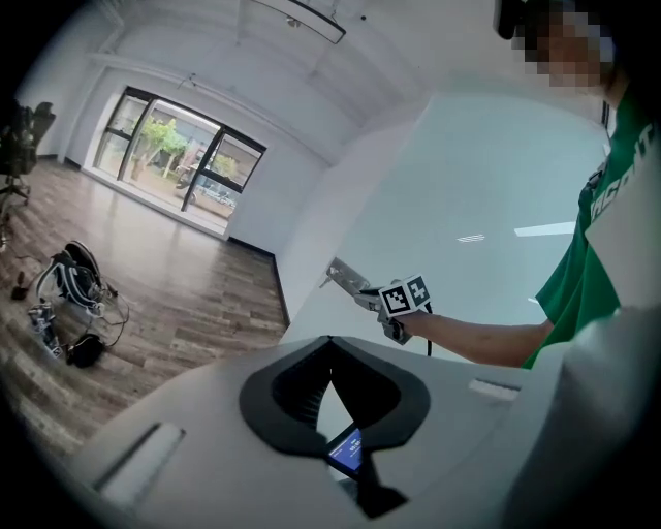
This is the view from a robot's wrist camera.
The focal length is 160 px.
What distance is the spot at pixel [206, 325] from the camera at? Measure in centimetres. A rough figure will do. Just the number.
103
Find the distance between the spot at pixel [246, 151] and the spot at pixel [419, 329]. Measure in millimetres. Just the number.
3332
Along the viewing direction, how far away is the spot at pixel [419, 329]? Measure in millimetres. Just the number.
300
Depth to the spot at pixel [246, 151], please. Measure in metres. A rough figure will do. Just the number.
2.24
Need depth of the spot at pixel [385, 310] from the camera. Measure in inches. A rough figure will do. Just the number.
14
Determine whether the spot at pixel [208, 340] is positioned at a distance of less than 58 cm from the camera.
no
